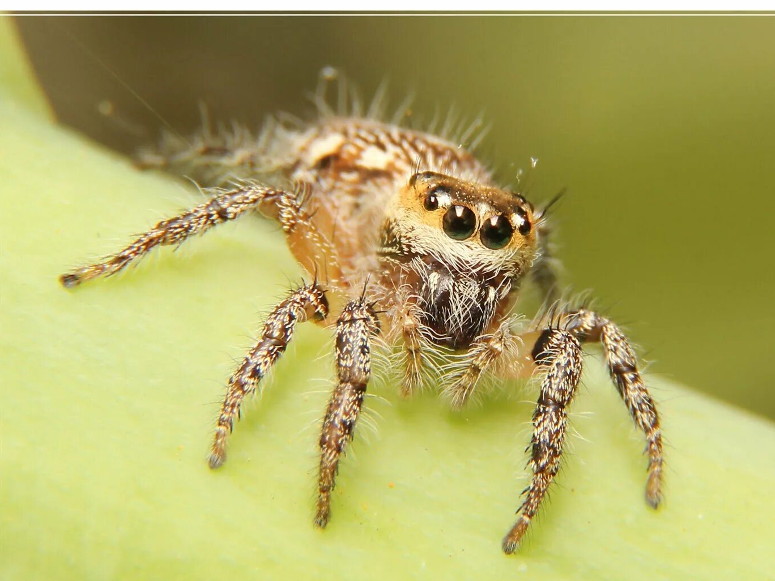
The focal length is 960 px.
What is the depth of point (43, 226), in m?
0.022
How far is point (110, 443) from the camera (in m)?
0.019
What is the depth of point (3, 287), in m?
0.021
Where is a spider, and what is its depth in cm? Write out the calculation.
Location: (396, 276)
Edges: (165, 140), (659, 439)
Size in the image = sqrt((659 - 165)^2 + (439 - 140)^2) = 577 px
Real size: about 1.5 cm
Depth = focal length * real size / size in the image = 960 * 1.5 / 577 = 2.5 cm
